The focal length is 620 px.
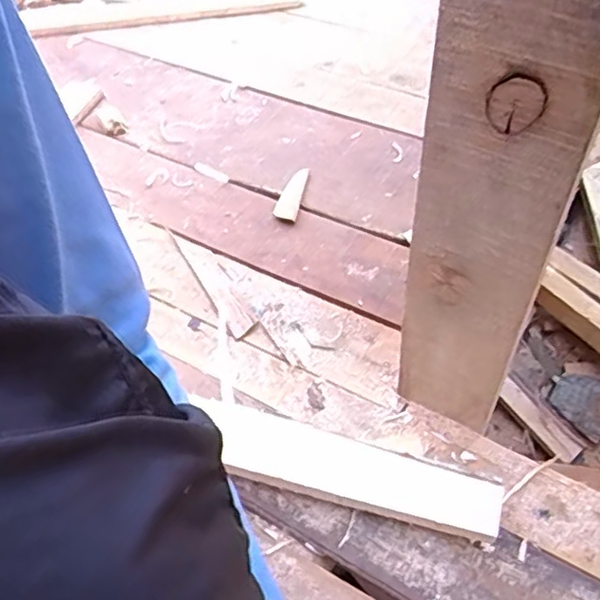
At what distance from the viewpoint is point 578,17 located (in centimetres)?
27.8

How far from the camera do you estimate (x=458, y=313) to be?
1.541 feet

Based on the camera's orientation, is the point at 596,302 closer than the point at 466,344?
No

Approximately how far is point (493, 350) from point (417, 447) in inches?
4.67

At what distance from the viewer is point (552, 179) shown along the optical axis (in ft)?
1.129

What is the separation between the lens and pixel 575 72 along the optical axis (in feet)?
0.976

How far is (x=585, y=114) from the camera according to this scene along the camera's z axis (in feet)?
1.011

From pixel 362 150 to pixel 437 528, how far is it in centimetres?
54.1

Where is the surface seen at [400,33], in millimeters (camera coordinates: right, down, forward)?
(182, -482, 1117)

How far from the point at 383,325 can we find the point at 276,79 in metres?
0.558

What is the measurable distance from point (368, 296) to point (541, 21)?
16.64 inches

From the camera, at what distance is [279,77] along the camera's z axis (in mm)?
1030

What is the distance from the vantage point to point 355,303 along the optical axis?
2.248 feet

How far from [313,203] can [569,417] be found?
50.9 cm

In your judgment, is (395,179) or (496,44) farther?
(395,179)

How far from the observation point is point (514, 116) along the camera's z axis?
0.330m

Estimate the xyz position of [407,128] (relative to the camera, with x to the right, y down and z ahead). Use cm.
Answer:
(14.9, -23.7, 85.7)

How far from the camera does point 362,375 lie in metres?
0.633

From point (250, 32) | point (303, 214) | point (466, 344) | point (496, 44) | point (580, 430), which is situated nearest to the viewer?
point (496, 44)

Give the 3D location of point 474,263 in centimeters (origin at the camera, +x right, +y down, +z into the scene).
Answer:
(11.9, -2.5, 42.2)

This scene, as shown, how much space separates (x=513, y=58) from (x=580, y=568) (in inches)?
15.84

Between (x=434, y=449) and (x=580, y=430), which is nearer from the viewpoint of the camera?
(x=434, y=449)

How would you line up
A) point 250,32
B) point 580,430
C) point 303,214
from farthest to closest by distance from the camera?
point 250,32
point 580,430
point 303,214
